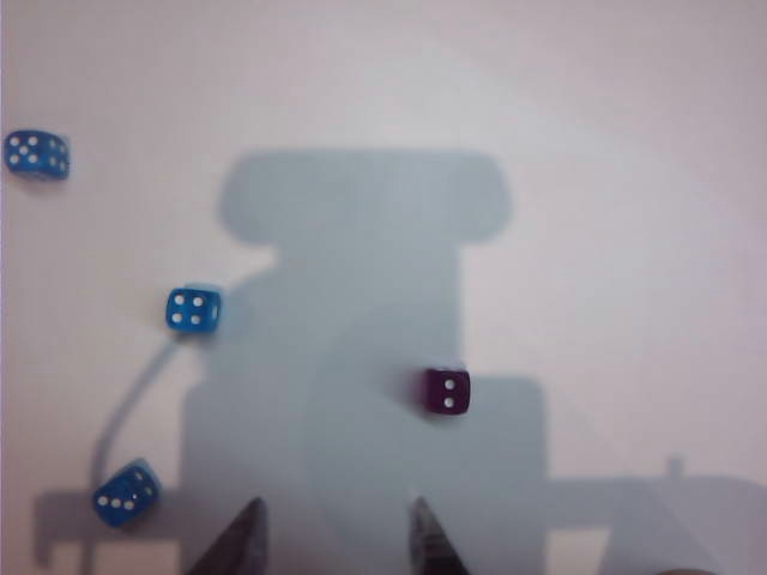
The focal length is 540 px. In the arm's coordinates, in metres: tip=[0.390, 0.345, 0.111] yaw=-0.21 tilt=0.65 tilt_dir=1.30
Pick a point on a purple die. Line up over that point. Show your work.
Purple die: at (446, 391)
Where the gripper would land: (352, 435)
Error right in the image ≈ 0.026 m
Error up in the image ≈ 0.014 m
Image right, in the arm's axes = (cos(yaw), sin(yaw)) = (cos(-0.21), sin(-0.21)) = (0.978, -0.208)
Image up, in the arm's axes = (-sin(yaw), cos(yaw)) = (0.208, 0.978)
Move = error right × image right + error up × image up = 0.026 × (0.978, -0.208) + 0.014 × (0.208, 0.978) = (0.028, 0.008) m
Goal = tip + move = (0.390, 0.345) + (0.028, 0.008) = (0.418, 0.353) m
Length of the move = √(0.028² + 0.008²) = 0.029 m
Lined up already (within 0.02 m)? 0.029 ≥ 0.02, so no
